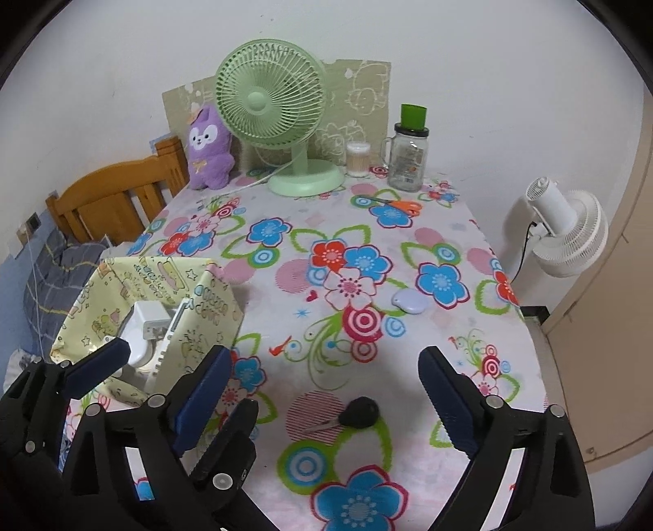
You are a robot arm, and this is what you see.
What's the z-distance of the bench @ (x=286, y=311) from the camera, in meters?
0.303 meters.
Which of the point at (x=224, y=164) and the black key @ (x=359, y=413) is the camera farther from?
The point at (x=224, y=164).
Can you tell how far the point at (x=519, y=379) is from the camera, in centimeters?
21.5 centimeters.
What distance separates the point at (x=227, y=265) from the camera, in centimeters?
36.3 centimeters.
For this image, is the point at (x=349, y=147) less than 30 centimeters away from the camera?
Nope.
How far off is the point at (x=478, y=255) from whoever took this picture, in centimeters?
35.8 centimeters.
